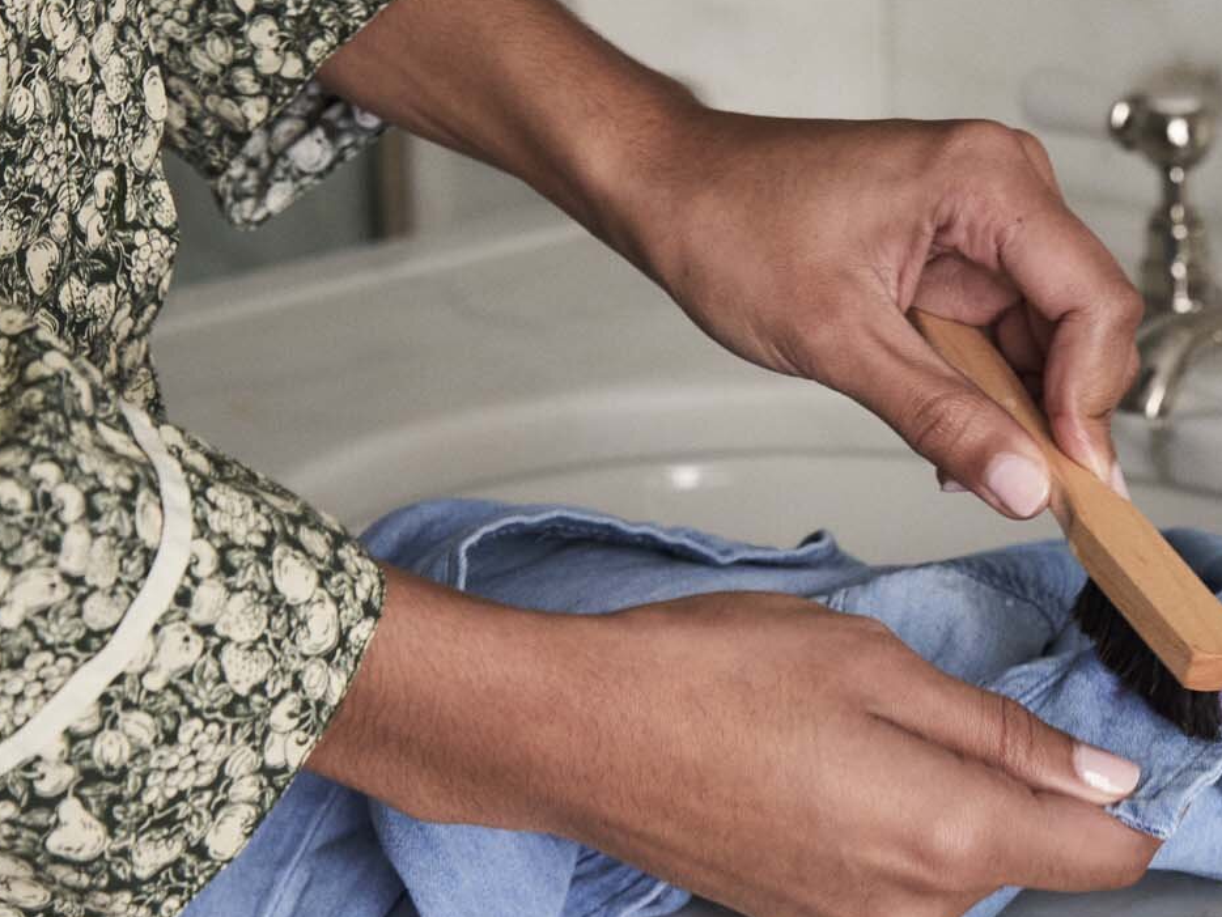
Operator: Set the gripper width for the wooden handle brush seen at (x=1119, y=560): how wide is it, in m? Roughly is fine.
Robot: 0.03 metres
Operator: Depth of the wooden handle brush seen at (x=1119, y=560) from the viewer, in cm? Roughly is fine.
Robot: Depth: 118 centimetres.
